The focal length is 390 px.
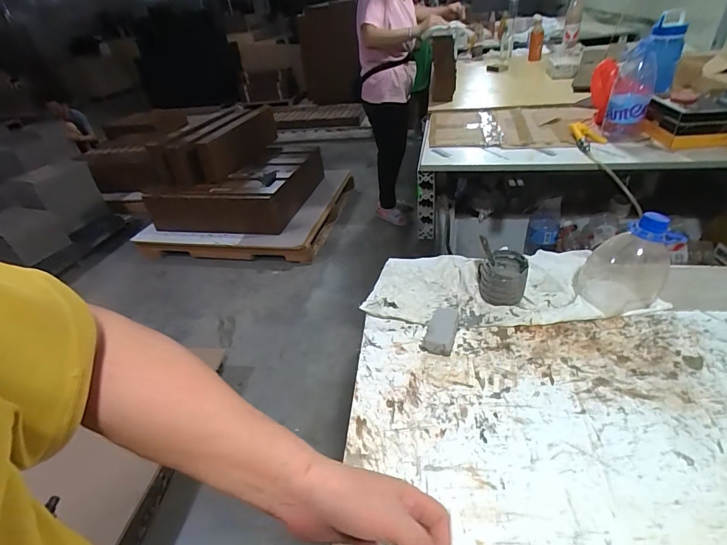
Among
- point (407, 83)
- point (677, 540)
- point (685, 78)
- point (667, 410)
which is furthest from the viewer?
point (407, 83)

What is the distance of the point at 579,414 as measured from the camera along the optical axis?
43.2cm

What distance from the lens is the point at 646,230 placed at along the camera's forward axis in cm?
49.7

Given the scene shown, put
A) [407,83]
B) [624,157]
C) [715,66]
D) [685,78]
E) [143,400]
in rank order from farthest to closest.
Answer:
[407,83] → [685,78] → [715,66] → [624,157] → [143,400]

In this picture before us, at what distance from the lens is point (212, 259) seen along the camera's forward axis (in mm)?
2783

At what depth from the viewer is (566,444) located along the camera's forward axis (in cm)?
40.5

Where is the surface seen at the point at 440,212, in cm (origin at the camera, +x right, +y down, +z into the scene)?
(31.0, -24.3, 156.9)

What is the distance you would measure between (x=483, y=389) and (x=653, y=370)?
0.21m

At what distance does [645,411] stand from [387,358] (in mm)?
294

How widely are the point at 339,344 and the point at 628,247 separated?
1.55 m

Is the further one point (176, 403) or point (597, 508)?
point (597, 508)

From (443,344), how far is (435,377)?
1.64 inches

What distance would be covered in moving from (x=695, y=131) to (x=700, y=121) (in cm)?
2.7

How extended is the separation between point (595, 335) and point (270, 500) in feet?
1.49

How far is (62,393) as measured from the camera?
0.758 feet

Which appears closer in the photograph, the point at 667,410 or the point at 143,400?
the point at 143,400

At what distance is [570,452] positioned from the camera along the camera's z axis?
1.305ft

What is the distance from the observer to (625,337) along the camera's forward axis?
1.684 feet

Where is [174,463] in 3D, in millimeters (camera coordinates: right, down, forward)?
(-138, 139, 284)

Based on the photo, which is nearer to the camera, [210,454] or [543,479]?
[210,454]

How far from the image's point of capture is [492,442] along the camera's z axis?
41.4 centimetres

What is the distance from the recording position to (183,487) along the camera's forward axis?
1232mm

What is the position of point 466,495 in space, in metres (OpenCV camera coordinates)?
(0.098, 0.212, 0.373)
